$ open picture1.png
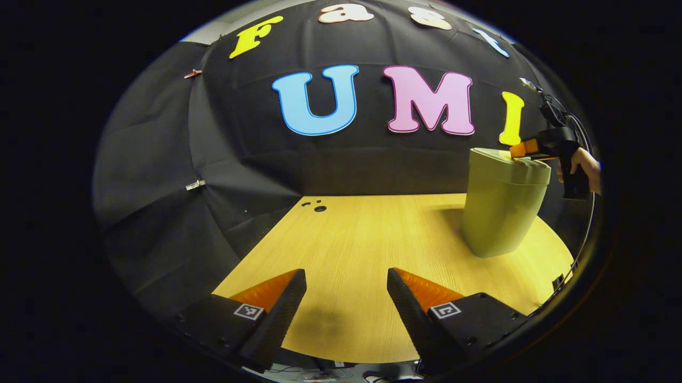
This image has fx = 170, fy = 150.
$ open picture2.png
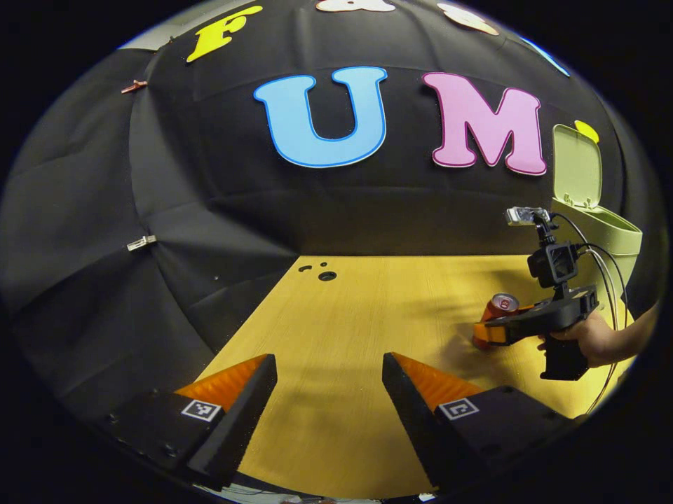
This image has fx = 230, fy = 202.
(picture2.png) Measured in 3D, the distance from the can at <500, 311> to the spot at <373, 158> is 46.7 cm.
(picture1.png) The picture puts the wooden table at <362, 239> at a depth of 49.7 cm.
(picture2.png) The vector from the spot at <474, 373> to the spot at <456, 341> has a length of 9.1 cm.
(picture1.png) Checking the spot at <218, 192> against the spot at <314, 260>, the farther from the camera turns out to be the spot at <218, 192>.
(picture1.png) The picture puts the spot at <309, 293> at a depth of 32.1 cm.
